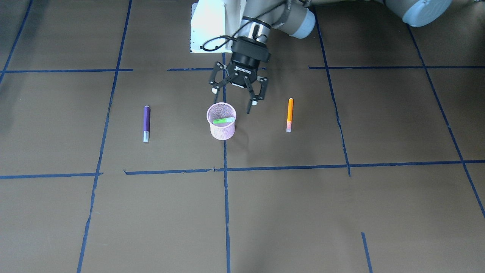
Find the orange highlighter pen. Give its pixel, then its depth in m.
(289, 118), 0.914 m
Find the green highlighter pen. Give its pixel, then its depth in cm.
(220, 121), 85.5 cm
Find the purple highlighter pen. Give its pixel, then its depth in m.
(147, 109), 0.900 m
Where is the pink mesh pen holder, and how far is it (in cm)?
(221, 120), 84.7 cm
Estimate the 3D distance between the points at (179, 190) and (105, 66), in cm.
55.6
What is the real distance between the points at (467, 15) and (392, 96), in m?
0.646
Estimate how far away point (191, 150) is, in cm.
85.3
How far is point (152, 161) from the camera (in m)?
0.837
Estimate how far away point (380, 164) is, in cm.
86.5
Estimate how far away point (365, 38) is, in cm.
108.8
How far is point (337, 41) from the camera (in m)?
1.074
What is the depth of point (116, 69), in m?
0.970
